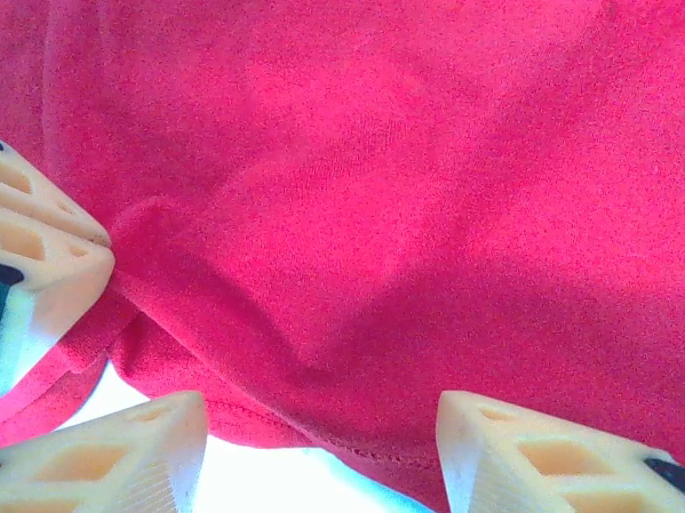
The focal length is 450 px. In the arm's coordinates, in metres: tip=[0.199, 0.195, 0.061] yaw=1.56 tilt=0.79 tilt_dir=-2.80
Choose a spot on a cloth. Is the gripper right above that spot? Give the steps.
Cloth: pixel (383, 186)
Where the gripper would land: (365, 402)
Offset right in the picture ≈ 0.008 m
Offset up in the picture ≈ 0.065 m
Picture right, in the arm's axes = (cos(yaw), sin(yaw)) = (cos(1.56), sin(1.56)) = (0.011, 1.000)
Picture up, in the arm's axes = (-sin(yaw), cos(yaw)) = (-1.000, 0.011)
Move = offset right × picture right + offset up × picture up = 0.008 × (0.011, 1.000) + 0.065 × (-1.000, 0.011) = (-0.065, 0.009) m
Goal = tip + move = (0.199, 0.195) + (-0.065, 0.009) = (0.134, 0.204) m
Distance to move = √((-0.065)² + 0.009²) = 0.066 m
Lined up (within 0.02 m)? 0.066 ≥ 0.02, so no
